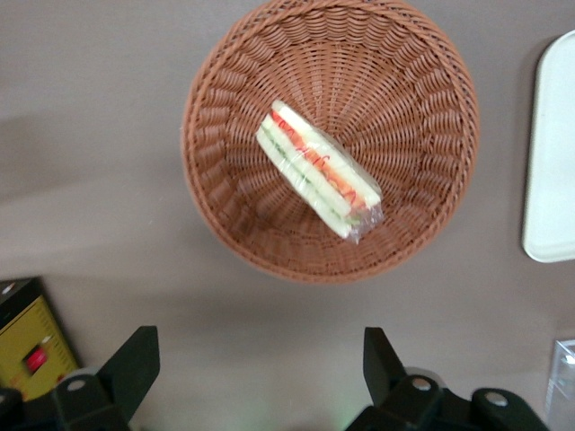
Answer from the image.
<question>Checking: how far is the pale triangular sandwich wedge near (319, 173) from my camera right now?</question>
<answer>310 mm.</answer>
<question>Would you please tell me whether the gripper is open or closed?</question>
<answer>The gripper is open.</answer>
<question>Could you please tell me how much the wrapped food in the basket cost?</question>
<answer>I'm sorry, but the price can't be told from this photo.</answer>
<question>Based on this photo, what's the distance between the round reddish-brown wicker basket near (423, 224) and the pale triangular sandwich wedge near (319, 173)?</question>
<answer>148 mm.</answer>
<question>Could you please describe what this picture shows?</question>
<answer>A wrapped sandwich lies in a round woven basket on a grey surface, with part of a white tray on the right, a yellow and black object on the left, and two black gripper fingers at the bottom.</answer>
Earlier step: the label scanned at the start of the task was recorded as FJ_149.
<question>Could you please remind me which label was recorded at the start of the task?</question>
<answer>The recorded label was FJ_149.</answer>
